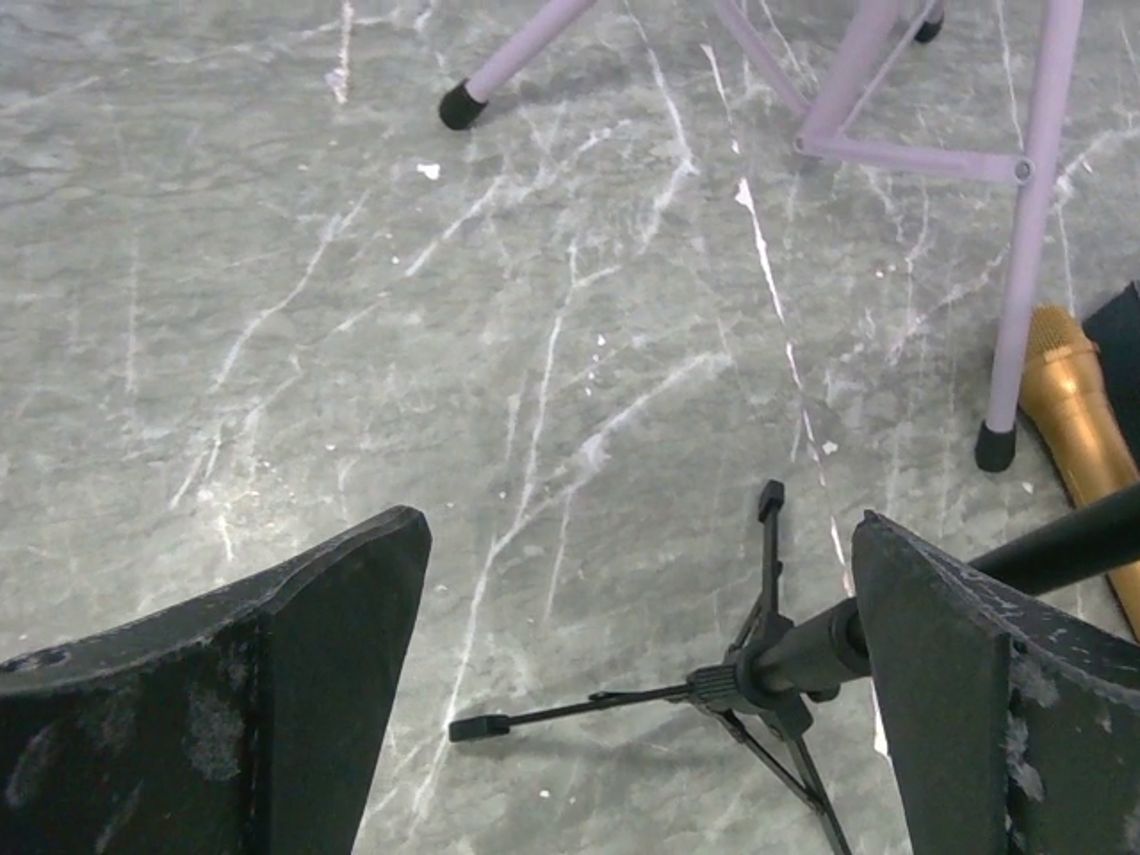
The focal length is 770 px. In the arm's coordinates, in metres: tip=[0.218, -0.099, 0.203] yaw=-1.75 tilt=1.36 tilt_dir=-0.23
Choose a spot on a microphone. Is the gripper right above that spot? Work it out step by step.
Microphone: at (1062, 399)
Going straight down, the gripper lands at: (548, 679)
Error right in the image ≈ 0.247 m
Error up in the image ≈ 0.143 m
Image right, in the arm's axes = (cos(yaw), sin(yaw)) = (cos(-1.75), sin(-1.75)) = (-0.178, -0.984)
Image up, in the arm's axes = (-sin(yaw), cos(yaw)) = (0.984, -0.178)
Move = error right × image right + error up × image up = 0.247 × (-0.178, -0.984) + 0.143 × (0.984, -0.178) = (0.097, -0.269) m
New position = tip + move = (0.218, -0.099) + (0.097, -0.269) = (0.315, -0.368) m
Length of the move = √(0.097² + (-0.269)²) = 0.286 m
Lined up (within 0.02 m)? 0.286 ≥ 0.02, so no
